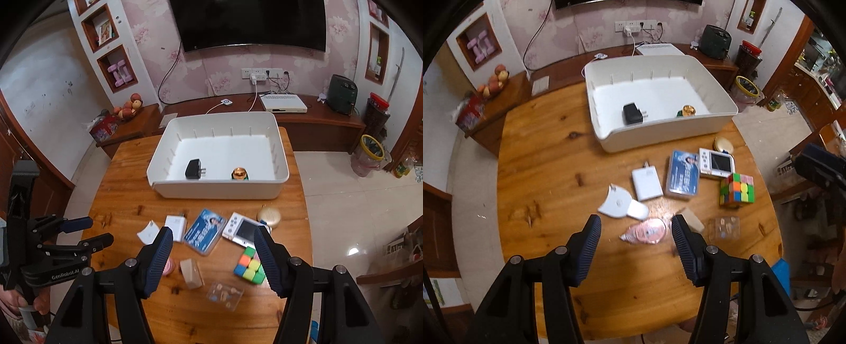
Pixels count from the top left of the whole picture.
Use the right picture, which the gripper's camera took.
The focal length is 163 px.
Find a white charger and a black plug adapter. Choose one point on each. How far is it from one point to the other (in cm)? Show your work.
White charger: pixel (646, 182), depth ≈ 28.1 cm
Black plug adapter: pixel (632, 113), depth ≈ 33.4 cm
Difference in the image plane ≈ 14.9 cm
Depth difference = 33.4 - 28.1 = 5.3 cm
Straight-line distance = √(difference in the image plane² + depth difference²) = √(14.9² + 5.3²) = 15.8 cm
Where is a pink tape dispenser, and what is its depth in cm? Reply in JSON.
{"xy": [648, 231], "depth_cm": 26.1}
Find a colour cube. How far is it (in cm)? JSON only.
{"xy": [737, 189], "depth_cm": 25.1}
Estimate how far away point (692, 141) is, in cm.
34.3
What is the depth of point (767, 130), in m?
1.201
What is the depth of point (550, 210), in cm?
28.2
